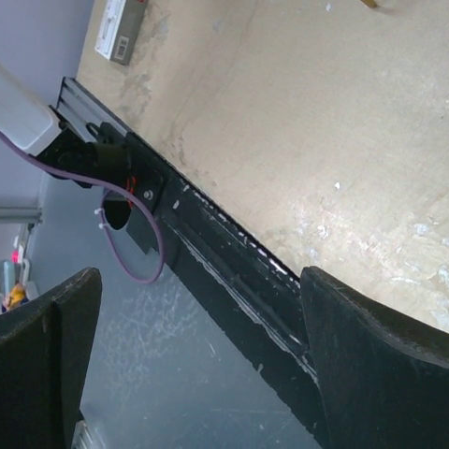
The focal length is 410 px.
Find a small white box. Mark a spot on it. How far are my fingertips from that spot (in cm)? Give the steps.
Where the fingertips would meet: at (200, 272), depth ≈ 15.0 cm
Small white box: at (113, 25), depth ≈ 58.8 cm
Forward = object depth - fingertip depth = 58.8 - 15.0 = 43.8 cm
Right of the fingertips ≈ -13.2 cm
Down from the fingertips ≈ -31.4 cm
Straight-line distance = √(forward² + right² + down²) = √(43.8² + (-13.2)² + (-31.4)²) = 55.5 cm
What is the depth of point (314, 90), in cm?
38.5
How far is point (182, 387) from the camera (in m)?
0.531
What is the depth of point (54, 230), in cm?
83.1
